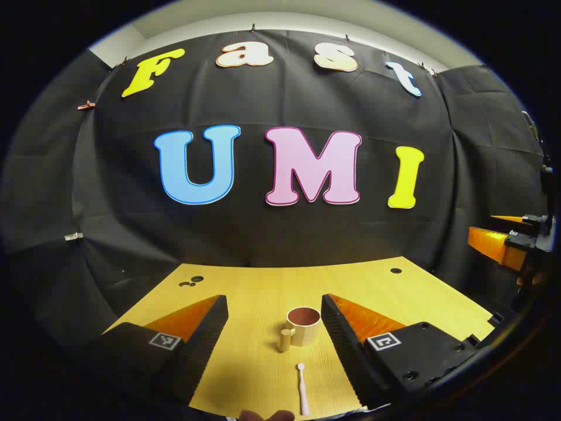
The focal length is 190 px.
### camera to the wooden desktop located at <253, 280> distance pls
I need it in millimetres. Roughly is fine. Format: JSON
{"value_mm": 648}

### nearer the camera? the spot at <210, 102> or the beige cup located at <303, 326>
Format: JSON
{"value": "beige cup located at <303, 326>"}

### Depth-wise, the spot at <363, 327> or the spot at <316, 297>: which comes first? Format: JSON
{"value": "spot at <363, 327>"}

### Can you estimate how far the beige cup located at <303, 326> is from the wooden desktop located at <253, 280> in millimetres? Roughly is fine. Format: JSON
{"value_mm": 371}

